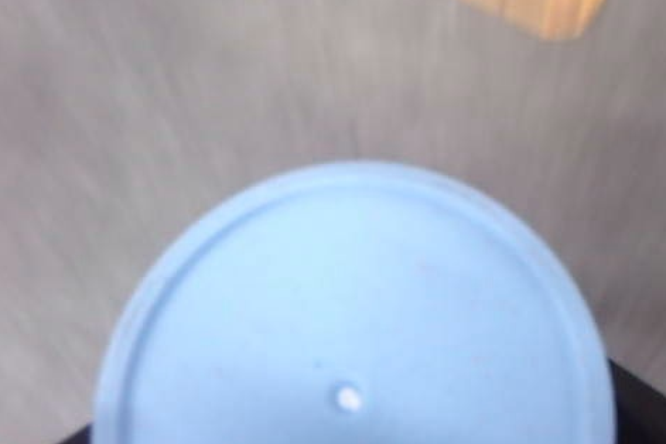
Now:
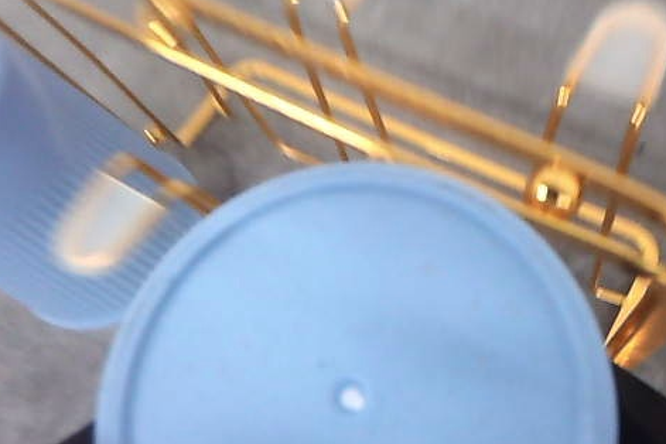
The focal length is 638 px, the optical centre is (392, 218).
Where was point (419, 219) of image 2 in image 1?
moved
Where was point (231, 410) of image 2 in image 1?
moved
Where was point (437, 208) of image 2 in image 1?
moved
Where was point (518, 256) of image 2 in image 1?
moved
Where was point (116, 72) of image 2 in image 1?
out of view
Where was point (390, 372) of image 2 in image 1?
moved
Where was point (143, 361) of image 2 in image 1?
moved
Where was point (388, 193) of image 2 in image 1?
moved
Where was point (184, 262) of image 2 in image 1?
moved
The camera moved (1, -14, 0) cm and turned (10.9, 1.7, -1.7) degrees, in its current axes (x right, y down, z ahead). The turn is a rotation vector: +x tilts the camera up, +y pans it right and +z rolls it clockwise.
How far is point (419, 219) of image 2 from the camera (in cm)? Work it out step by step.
Match in image 1: it moved, so can't triangulate
Depth ≈ 8.0 cm
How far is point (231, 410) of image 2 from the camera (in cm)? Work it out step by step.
Match in image 1: it moved, so can't triangulate
Depth ≈ 7.6 cm
